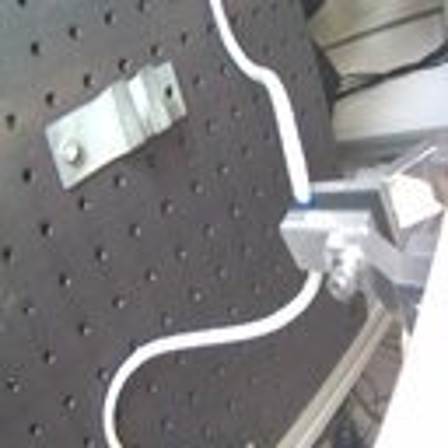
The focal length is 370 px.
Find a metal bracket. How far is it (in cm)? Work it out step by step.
Pixel: (106, 127)
Edge pixels: (100, 95), (132, 150)
Size in pixels = √((132 − 100)² + (150 − 95)²) = 64 px
Physical size ≈ 3.4 cm
Distance = focal length × physical size ÷ size in pixels = 370 × 3.4 ÷ 64 = 19.7 cm
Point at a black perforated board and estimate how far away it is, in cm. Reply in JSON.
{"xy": [176, 232], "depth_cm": 24.3}
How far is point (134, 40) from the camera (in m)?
0.222
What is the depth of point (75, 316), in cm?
20.3
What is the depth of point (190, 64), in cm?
24.7
